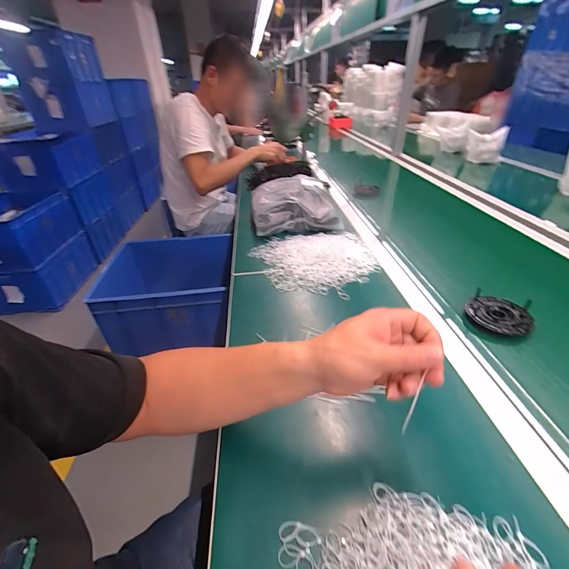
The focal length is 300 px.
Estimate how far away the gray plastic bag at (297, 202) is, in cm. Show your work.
Edge pixels: (252, 218), (338, 211)
Actual size ~ 27.2 cm
Size in pixels = sqrt((338 - 252)**2 + (218 - 211)**2) = 86 px
Distance from the camera = focal length * actual size / size in pixels = 300 * 27.2 / 86 = 94.9 cm
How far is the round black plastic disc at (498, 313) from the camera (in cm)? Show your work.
Edge pixels: (464, 306), (534, 323)
Actual size ~ 13.0 cm
Size in pixels = sqrt((534 - 464)**2 + (323 - 306)**2) = 72 px
Distance from the camera = focal length * actual size / size in pixels = 300 * 13.0 / 72 = 54.2 cm
